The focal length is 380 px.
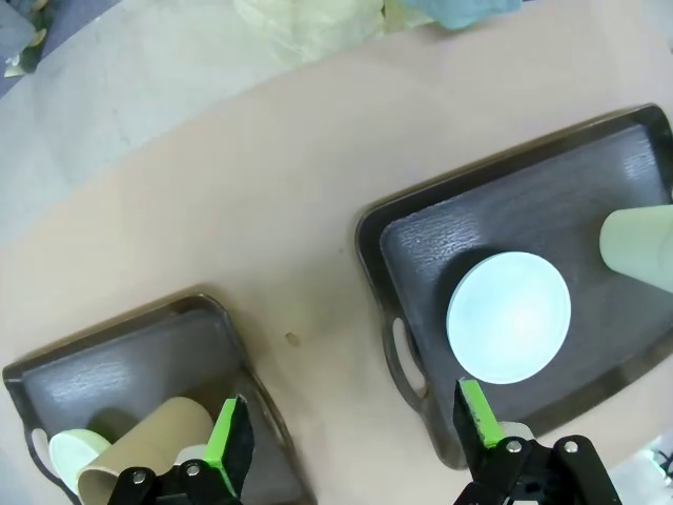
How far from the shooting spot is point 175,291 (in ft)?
1.13

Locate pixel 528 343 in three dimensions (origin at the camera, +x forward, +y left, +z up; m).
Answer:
(0.299, -0.173, -0.073)

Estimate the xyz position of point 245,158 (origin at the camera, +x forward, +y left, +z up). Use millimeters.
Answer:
(332, 77, 92)

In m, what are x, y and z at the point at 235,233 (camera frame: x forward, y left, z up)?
(0.340, 0.087, 0.025)

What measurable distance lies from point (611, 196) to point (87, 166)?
1437 mm

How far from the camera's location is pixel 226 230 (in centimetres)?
34.0

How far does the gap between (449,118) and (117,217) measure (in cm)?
33.5

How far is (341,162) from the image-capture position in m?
0.34

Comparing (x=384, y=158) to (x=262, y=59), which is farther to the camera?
(x=262, y=59)

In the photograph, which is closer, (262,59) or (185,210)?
(185,210)

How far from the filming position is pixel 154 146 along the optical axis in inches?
12.77

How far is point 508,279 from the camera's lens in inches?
11.63

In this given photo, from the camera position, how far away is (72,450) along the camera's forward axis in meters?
0.34

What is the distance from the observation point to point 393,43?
1.068ft

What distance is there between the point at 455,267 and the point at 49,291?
16.53 inches

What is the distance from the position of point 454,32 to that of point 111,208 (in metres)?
0.39

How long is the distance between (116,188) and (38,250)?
12.3cm

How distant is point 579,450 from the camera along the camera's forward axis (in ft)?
0.26

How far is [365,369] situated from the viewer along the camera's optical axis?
36.4 cm
